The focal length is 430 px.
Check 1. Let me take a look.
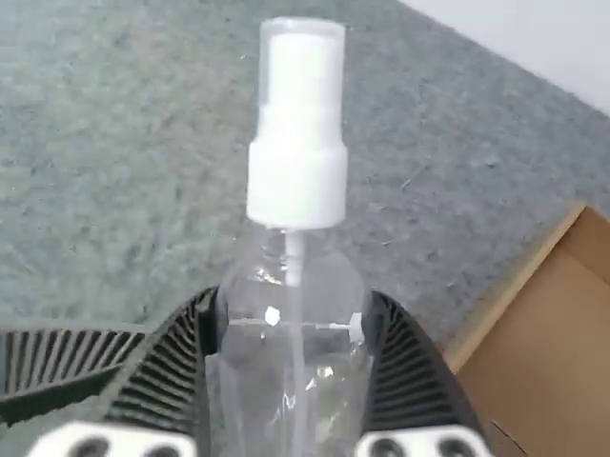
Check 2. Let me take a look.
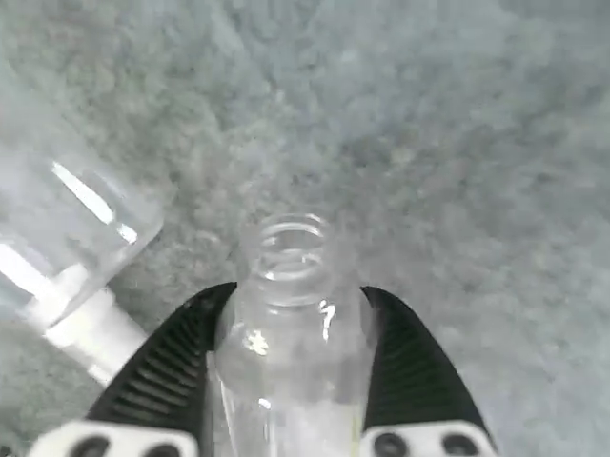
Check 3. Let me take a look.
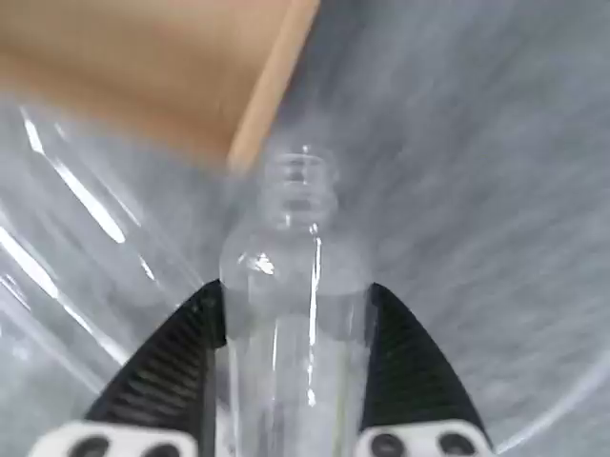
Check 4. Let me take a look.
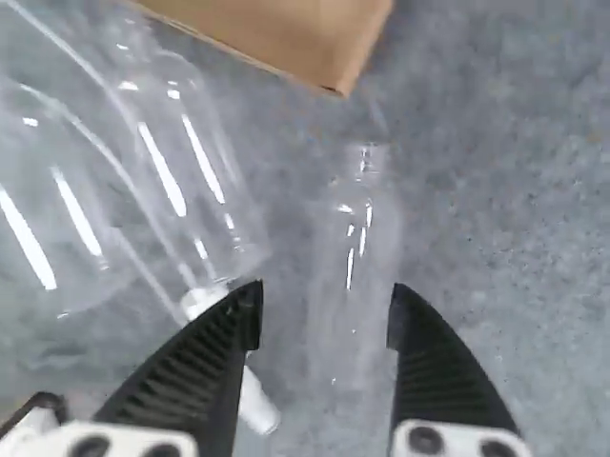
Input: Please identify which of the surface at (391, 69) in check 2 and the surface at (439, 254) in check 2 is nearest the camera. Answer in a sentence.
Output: Looking at the surface at (391, 69) in check 2 and the surface at (439, 254) in check 2, the camera sits closer to the surface at (391, 69) in check 2.
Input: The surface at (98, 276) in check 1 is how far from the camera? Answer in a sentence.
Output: The distance between the lens and the surface at (98, 276) in check 1 is 0.302 m.
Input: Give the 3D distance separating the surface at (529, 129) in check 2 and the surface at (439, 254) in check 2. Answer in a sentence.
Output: The surface at (529, 129) in check 2 and the surface at (439, 254) in check 2 are 0.043 m apart.
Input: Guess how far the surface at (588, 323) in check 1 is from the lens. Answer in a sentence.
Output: Seen from the camera, the surface at (588, 323) in check 1 lies at a depth of 0.330 m.
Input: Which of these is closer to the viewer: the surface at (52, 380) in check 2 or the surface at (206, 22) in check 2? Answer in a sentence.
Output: Of the surface at (52, 380) in check 2 and the surface at (206, 22) in check 2, the one in front from the camera's view is the surface at (206, 22) in check 2.
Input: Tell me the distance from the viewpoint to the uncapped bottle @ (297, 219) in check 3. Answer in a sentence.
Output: The uncapped bottle @ (297, 219) in check 3 has a depth from the camera of 0.133 m.
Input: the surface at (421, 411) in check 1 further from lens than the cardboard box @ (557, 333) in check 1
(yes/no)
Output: no
